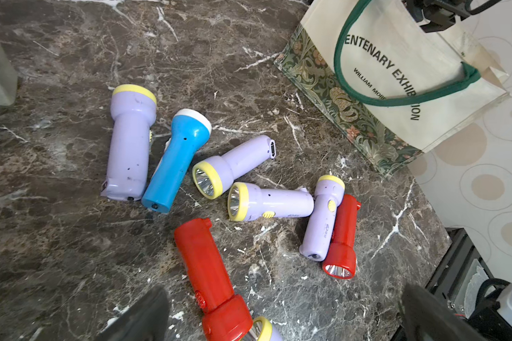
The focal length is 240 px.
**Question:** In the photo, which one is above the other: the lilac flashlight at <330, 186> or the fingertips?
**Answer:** The lilac flashlight at <330, 186> appears above the fingertips in the photo.

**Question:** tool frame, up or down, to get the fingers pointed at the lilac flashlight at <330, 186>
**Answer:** It's down in the gripper's frame.

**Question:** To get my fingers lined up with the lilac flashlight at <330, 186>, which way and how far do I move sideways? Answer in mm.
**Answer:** Just about 72 millimetres right.

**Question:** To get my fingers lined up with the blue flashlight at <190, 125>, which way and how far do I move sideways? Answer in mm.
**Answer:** Just about 113 millimetres left.

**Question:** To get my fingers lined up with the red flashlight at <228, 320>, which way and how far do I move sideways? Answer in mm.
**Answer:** Just about 53 millimetres left.

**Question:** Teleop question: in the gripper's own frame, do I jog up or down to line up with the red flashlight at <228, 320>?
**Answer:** Move the gripper down.

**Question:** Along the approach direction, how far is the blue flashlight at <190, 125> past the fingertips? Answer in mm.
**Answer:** That'd be 212 millimetres.

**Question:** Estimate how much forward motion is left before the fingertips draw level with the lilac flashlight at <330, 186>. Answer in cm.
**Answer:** Around 24.8 centimetres to go.

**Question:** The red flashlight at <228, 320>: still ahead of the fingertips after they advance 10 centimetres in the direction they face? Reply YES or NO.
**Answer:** NO.

